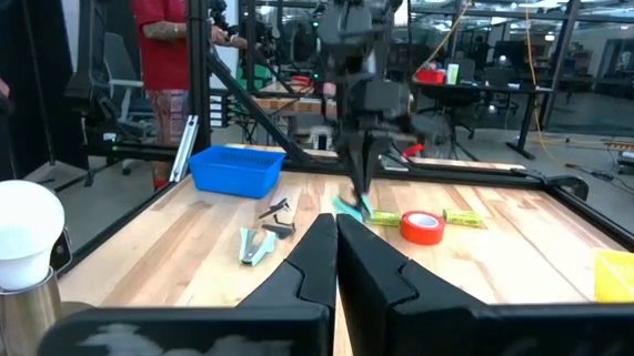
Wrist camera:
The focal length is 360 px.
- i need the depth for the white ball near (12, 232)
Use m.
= 0.228
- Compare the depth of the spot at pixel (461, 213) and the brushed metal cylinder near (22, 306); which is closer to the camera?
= brushed metal cylinder near (22, 306)
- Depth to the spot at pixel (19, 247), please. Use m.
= 0.232
